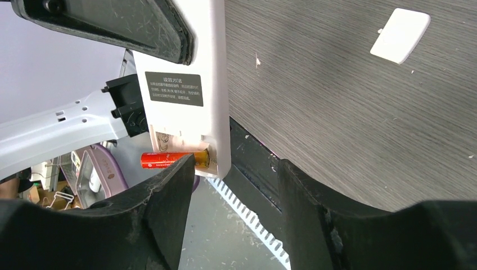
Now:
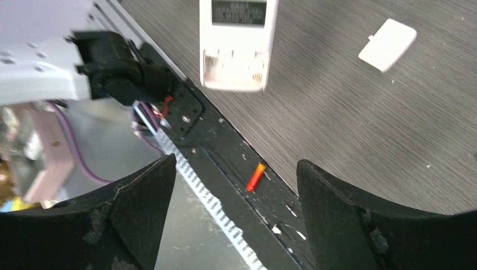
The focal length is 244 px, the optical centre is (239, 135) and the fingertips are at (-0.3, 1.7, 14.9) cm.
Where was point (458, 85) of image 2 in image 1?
out of view
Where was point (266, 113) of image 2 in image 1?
[288, 123]
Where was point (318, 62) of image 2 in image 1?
[330, 65]
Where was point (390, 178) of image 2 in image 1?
[428, 174]
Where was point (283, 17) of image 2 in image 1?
[288, 27]
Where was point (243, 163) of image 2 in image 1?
[273, 176]
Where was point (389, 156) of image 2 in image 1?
[422, 150]
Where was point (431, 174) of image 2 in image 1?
[475, 165]
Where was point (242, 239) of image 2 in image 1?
[284, 251]
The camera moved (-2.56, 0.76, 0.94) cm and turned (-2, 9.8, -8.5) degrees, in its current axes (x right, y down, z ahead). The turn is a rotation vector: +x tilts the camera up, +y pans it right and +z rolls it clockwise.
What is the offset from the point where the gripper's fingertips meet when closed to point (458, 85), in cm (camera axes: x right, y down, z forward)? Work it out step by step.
Same point in image 1: out of view, so can't triangulate
Depth by eye ~ 23.4 cm
Right of the camera ~ 21.3 cm
Down from the camera ~ -4.9 cm
From the fingertips = (right, down, depth) - fingertips = (21.3, -4.9, 23.4) - (-0.3, 1.7, 14.9) = (21.6, -6.6, 8.5) cm
Would closing now pinch that exact spot? no
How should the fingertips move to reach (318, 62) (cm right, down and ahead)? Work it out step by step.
Same point in image 1: (330, 65)
Lens distortion: small
Corrected for the turn = (330, 65) rotated by (2, -9.8, 8.5) degrees = (295, 70)
Disparity in x = 295 - 318 = -23 px
Pixels from centre = 295 - 239 = 56 px
Depth = (focal length * move right - pixels from centre * move ahead) / disparity = (244 * (-2.56) - 56 * 0.94) / (-23) = (-624.64 - 52.64) / (-23) = -677.28 / (-23) = 29.4 cm
Right of the camera = (x - centre x) * depth / focal length = (318 - 239) * 29.4 / 244 = 9.5 cm
Down from the camera = (y - centre y) * depth / focal length = (62 - 135) * 29.4 / 244 = -8.8 cm
From the fingertips = (right, down, depth) - fingertips = (9.5, -8.8, 29.4) - (-0.3, 1.7, 14.9) = (9.8, -10.5, 14.5) cm
Would closing now pinch that exact spot? no
